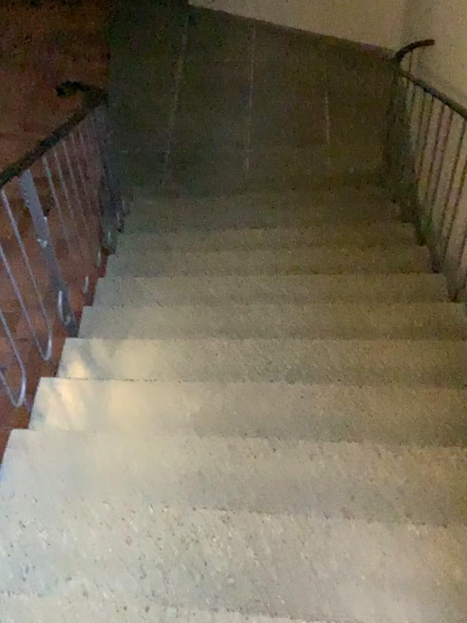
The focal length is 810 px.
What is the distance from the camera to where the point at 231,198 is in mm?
4905

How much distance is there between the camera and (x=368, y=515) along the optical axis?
7.34 ft

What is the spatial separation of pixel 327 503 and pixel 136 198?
9.94ft

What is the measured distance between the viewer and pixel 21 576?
205 centimetres

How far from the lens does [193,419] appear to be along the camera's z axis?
2.72 meters

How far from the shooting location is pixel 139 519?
7.35 ft

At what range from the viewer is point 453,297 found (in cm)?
351

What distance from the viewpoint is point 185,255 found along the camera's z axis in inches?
164

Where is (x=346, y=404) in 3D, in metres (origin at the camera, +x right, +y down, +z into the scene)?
(0.38, 0.31, 2.77)

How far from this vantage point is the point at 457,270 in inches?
138

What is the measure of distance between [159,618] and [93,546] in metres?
0.34

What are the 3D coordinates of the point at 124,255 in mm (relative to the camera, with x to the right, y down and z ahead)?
(-560, -289, 4186)

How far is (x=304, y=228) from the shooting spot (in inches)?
175

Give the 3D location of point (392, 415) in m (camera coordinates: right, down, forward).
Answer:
(0.52, 0.34, 2.70)

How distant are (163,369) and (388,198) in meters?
2.25

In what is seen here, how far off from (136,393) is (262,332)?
2.16 feet
